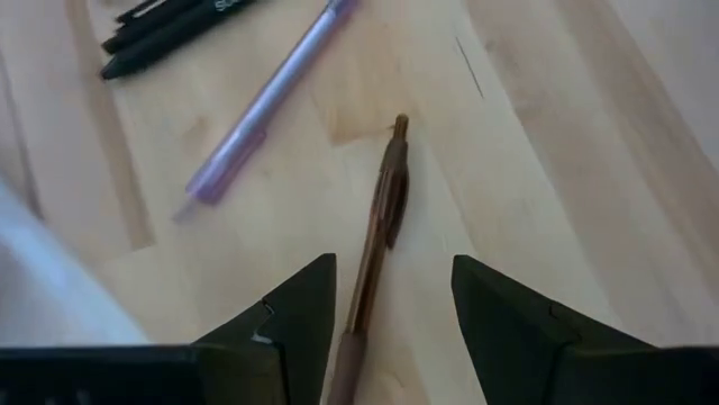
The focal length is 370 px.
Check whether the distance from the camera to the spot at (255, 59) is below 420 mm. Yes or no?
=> Yes
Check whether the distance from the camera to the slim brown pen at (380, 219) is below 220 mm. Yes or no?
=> Yes
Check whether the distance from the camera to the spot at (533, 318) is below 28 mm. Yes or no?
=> No
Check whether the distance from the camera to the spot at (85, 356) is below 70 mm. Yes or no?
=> Yes
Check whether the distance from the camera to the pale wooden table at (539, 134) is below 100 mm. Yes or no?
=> No
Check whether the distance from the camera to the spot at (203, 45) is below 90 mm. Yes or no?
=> No
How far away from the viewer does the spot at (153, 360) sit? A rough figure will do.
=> Approximately 35 mm
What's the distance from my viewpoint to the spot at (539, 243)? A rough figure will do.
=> Approximately 169 mm
